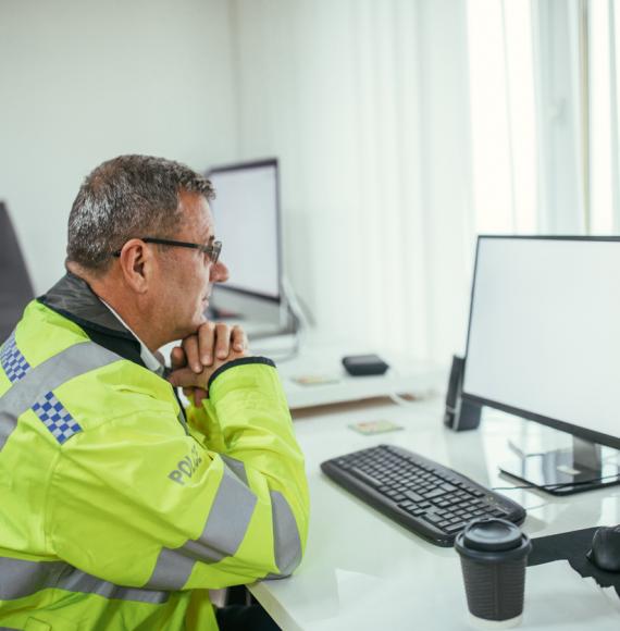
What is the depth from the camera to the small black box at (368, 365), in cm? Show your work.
Opposite edges: (343, 367), (388, 364)
Real span across the line of sight: about 11.3 cm
Apparent span = sqrt((388 - 343)^2 + (367 - 364)^2) = 45 px
Focal length: about 830 px
Distance from the camera = focal length * real span / apparent span = 830 * 11.3 / 45 = 208.4 cm
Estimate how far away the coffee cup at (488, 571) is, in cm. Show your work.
Opposite edges: (493, 518), (493, 623)
Real span across the line of sight: about 11.7 cm
Apparent span = 623 - 518 = 105 px
Distance from the camera = focal length * real span / apparent span = 830 * 11.7 / 105 = 92.5 cm
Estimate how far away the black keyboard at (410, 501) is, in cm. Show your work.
Opposite edges: (321, 464), (525, 515)
Real span across the line of sight: about 33.9 cm
Apparent span = sqrt((525 - 321)^2 + (515 - 464)^2) = 210 px
Distance from the camera = focal length * real span / apparent span = 830 * 33.9 / 210 = 134.0 cm
